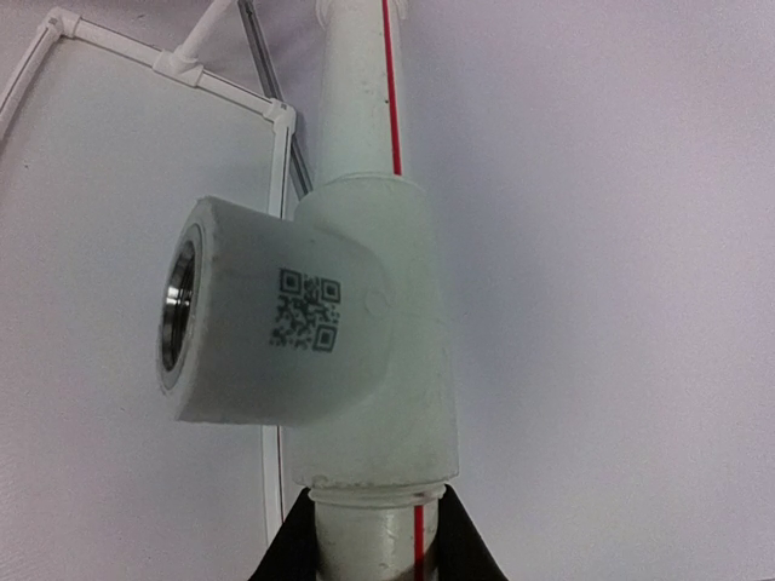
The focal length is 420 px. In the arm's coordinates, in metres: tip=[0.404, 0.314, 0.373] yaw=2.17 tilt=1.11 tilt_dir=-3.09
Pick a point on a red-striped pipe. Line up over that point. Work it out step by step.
Red-striped pipe: pixel (369, 540)
Spot straight below the gripper: (107, 448)
Gap right in the picture ≈ -0.020 m (measured in the arm's xy plane; from this camera angle, the point appears right of the landing spot)
Gap up in the picture ≈ -0.006 m
Picture right, in the arm's axes = (cos(yaw), sin(yaw)) = (cos(2.17), sin(2.17)) = (-0.564, 0.826)
Picture up, in the arm's axes = (-sin(yaw), cos(yaw)) = (-0.826, -0.564)
Move = gap right * picture right + gap up * picture up = -0.020 * (-0.564, 0.826) + (-0.006) * (-0.826, -0.564) = (0.016, -0.013) m
New position = tip + move = (0.404, 0.314) + (0.016, -0.013) = (0.420, 0.301) m
Distance to move = sqrt(0.016^2 + (-0.013)^2) = 0.021 m
Lined up to begin with (within 0.02 m)? 0.021 >= 0.02, so no
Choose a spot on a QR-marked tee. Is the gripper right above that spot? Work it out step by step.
QR-marked tee: pixel (315, 352)
Spot straight below the gripper: (107, 448)
Gap right in the picture ≈ -0.039 m (measured in the arm's xy plane; from this camera angle, the point appears right of the landing spot)
Gap up in the picture ≈ 0.027 m
Picture right, in the arm's axes = (cos(yaw), sin(yaw)) = (cos(2.17), sin(2.17)) = (-0.564, 0.826)
Picture up, in the arm's axes = (-sin(yaw), cos(yaw)) = (-0.826, -0.564)
Move = gap right * picture right + gap up * picture up = -0.039 * (-0.564, 0.826) + 0.027 * (-0.826, -0.564) = (0.000, -0.047) m
New position = tip + move = (0.404, 0.314) + (0.000, -0.047) = (0.404, 0.267) m
Distance to move = sqrt(0.000^2 + (-0.047)^2) = 0.047 m
Lined up (within 0.02 m)? 0.047 >= 0.02, so no
